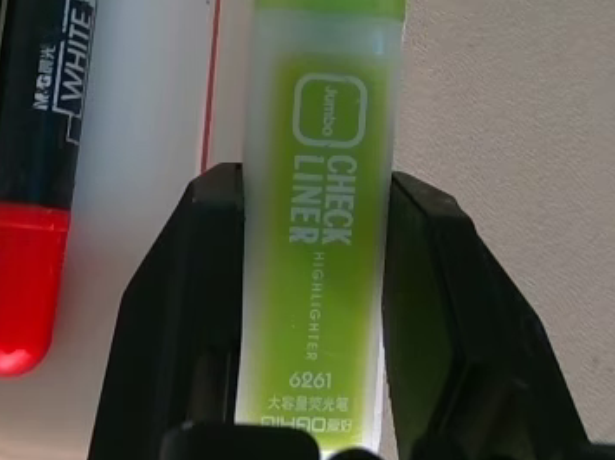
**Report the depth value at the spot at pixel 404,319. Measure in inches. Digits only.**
4.0

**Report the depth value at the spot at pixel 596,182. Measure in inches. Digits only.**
5.8

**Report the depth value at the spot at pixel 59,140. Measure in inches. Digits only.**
5.0

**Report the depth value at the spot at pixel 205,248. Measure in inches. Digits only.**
3.5

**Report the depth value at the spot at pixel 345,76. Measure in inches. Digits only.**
4.0

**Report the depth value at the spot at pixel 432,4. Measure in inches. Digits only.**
5.9

